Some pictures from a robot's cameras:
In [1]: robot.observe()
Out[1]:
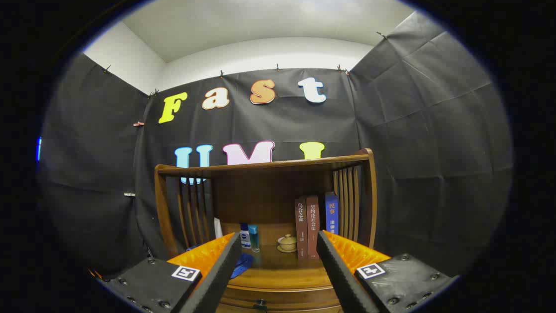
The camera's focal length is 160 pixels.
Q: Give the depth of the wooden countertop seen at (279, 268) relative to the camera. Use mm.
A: 411 millimeters.
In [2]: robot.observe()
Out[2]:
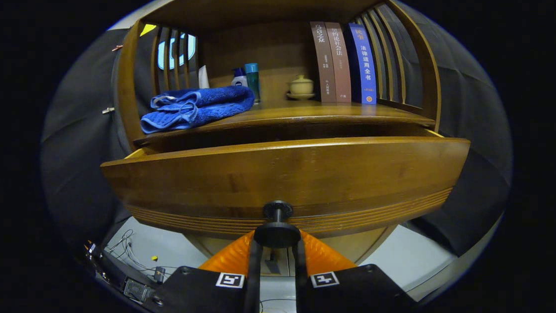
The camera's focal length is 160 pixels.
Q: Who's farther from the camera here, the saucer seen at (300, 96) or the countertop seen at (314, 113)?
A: The saucer.
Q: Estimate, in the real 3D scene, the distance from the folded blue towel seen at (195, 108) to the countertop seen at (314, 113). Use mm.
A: 163 millimeters.
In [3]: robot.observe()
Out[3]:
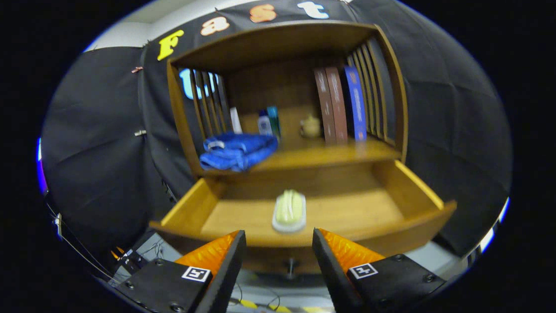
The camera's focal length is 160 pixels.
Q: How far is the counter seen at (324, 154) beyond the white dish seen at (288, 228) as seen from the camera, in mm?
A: 96 millimeters.
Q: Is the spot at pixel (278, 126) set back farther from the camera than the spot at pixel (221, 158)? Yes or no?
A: Yes.
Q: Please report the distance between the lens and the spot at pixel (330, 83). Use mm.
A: 436 millimeters.
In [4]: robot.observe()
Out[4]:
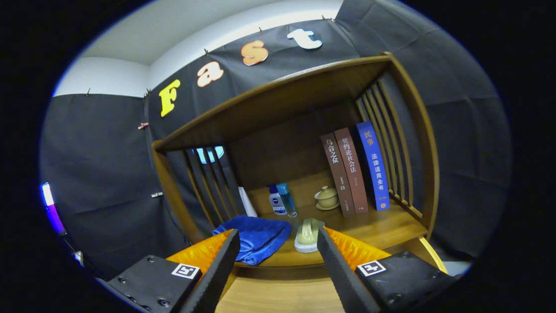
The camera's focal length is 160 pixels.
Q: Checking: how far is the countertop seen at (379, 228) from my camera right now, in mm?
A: 284 millimeters.
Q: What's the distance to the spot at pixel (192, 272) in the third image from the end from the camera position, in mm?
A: 56 millimeters.
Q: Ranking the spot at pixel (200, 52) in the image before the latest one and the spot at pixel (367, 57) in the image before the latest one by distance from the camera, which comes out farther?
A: The spot at pixel (367, 57) in the image before the latest one.
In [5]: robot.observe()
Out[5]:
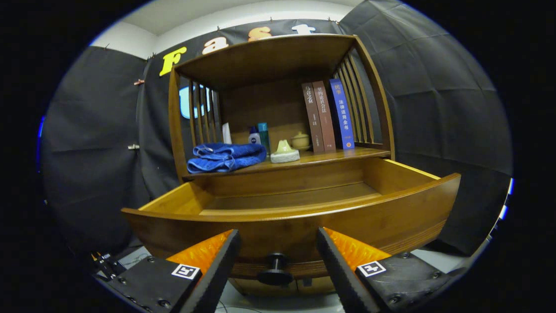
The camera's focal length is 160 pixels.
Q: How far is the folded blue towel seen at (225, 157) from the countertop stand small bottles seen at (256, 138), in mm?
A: 275 millimeters.
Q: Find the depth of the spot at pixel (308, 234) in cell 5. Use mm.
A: 139 millimeters.
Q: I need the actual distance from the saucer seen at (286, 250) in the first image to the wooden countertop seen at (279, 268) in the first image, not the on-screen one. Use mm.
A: 115 millimeters.
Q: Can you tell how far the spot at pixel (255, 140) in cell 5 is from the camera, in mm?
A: 654 millimeters.
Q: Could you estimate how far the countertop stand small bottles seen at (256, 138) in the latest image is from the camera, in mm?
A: 648 millimeters.
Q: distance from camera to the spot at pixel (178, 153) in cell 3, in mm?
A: 1224 millimeters.
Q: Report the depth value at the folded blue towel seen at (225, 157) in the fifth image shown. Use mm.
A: 390 millimeters.
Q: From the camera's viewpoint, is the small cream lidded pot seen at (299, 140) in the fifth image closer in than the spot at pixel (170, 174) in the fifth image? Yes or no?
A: Yes.
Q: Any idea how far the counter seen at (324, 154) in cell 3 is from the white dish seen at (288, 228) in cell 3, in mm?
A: 226 millimeters.
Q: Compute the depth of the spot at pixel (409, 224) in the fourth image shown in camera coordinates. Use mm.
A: 236 millimeters.
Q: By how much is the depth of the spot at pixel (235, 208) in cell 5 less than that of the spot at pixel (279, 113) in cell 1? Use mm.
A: 779 millimeters.
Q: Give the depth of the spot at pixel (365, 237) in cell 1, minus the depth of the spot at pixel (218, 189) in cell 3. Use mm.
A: -161 millimeters.
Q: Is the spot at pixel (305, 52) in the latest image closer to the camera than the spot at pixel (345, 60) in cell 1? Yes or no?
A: Yes.
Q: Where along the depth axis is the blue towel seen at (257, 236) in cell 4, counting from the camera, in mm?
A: 342 millimeters.
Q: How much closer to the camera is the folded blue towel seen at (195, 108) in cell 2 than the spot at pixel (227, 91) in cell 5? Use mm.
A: 504 millimeters.
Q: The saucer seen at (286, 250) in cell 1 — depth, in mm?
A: 521 millimeters.
